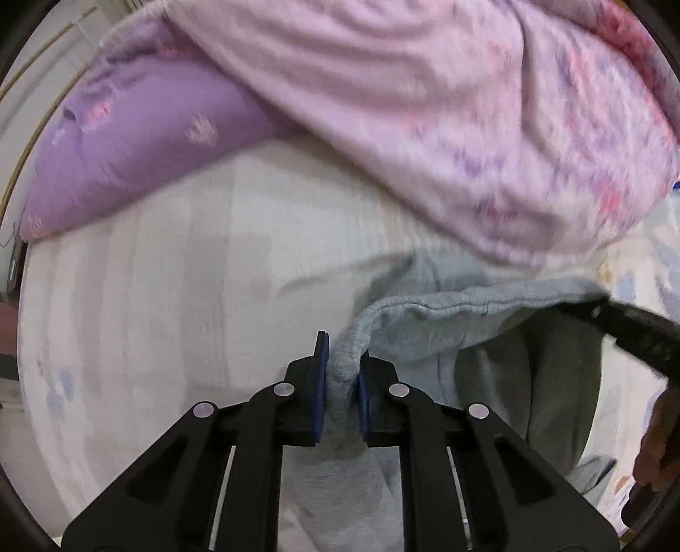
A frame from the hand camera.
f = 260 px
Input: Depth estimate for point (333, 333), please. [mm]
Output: 205 millimeters
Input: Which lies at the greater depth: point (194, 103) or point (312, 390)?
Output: Point (194, 103)
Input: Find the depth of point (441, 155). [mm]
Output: 164 millimeters
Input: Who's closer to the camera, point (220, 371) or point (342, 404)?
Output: Point (342, 404)
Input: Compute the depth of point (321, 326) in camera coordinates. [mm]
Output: 207 millimeters
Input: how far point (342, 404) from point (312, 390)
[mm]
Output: 23 millimeters
